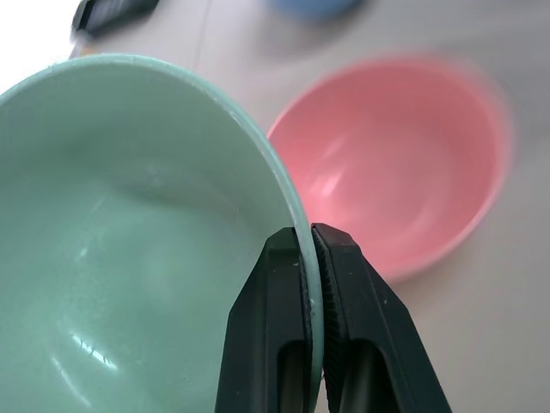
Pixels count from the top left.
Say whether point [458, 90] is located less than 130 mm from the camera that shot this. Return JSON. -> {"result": false}
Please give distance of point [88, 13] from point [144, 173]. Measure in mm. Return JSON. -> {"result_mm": 641}
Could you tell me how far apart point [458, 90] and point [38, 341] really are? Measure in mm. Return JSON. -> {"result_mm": 256}
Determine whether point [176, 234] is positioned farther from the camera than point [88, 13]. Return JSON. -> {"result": false}
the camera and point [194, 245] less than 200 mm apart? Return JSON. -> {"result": true}
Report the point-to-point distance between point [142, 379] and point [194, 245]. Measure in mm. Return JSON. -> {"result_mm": 56}
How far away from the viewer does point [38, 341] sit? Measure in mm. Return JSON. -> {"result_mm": 132}
